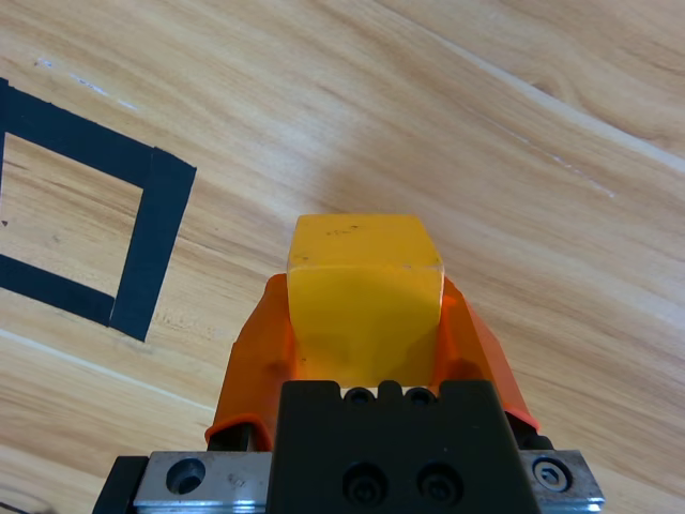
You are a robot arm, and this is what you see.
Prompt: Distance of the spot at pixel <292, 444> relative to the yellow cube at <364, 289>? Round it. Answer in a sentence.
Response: distance from the yellow cube at <364, 289> to the spot at pixel <292, 444> is roughly 0.05 m

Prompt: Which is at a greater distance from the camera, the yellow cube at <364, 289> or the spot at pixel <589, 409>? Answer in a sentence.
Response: Between the yellow cube at <364, 289> and the spot at pixel <589, 409>, the more distant from the lens is the spot at pixel <589, 409>.

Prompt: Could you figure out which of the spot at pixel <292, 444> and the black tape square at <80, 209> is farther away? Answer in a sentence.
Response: Out of the spot at pixel <292, 444> and the black tape square at <80, 209>, the one further from the camera is the black tape square at <80, 209>.

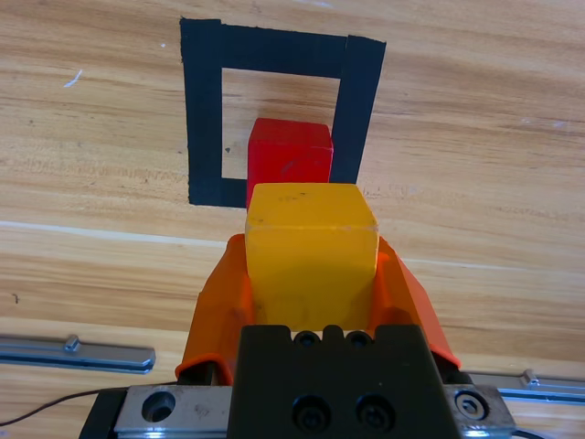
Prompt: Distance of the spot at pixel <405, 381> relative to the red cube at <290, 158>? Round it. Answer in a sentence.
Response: distance from the red cube at <290, 158> to the spot at pixel <405, 381> is roughly 0.12 m

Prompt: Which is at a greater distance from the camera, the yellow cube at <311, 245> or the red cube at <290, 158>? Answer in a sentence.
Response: Between the yellow cube at <311, 245> and the red cube at <290, 158>, the more distant from the lens is the red cube.

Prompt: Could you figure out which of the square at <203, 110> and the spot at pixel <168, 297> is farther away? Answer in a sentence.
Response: Out of the square at <203, 110> and the spot at pixel <168, 297>, the one further from the camera is the spot at pixel <168, 297>.

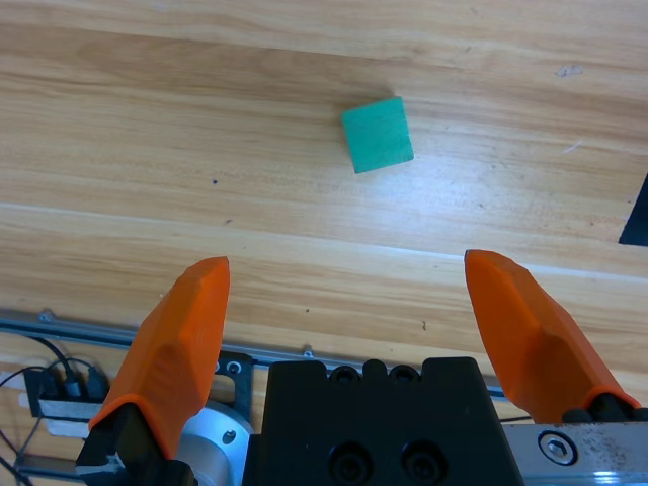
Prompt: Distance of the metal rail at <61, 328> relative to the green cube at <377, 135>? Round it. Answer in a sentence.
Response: distance from the green cube at <377, 135> to the metal rail at <61, 328> is roughly 0.35 m

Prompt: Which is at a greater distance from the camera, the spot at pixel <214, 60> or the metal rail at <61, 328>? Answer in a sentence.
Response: Between the spot at pixel <214, 60> and the metal rail at <61, 328>, the more distant from the lens is the metal rail at <61, 328>.

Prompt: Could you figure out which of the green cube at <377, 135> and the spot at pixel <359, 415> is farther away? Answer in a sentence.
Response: Out of the green cube at <377, 135> and the spot at pixel <359, 415>, the one further from the camera is the green cube at <377, 135>.

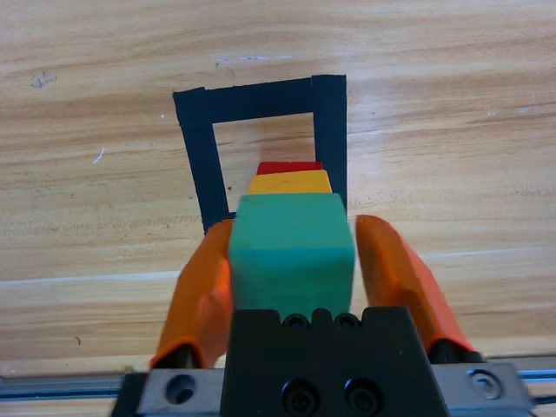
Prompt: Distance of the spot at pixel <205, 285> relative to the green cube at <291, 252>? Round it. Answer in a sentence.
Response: distance from the green cube at <291, 252> to the spot at pixel <205, 285> is roughly 0.03 m

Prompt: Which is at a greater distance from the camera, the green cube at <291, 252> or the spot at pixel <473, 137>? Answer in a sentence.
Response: Between the green cube at <291, 252> and the spot at pixel <473, 137>, the more distant from the lens is the spot at pixel <473, 137>.

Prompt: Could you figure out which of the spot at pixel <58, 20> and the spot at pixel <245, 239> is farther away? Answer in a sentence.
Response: Out of the spot at pixel <58, 20> and the spot at pixel <245, 239>, the one further from the camera is the spot at pixel <58, 20>.

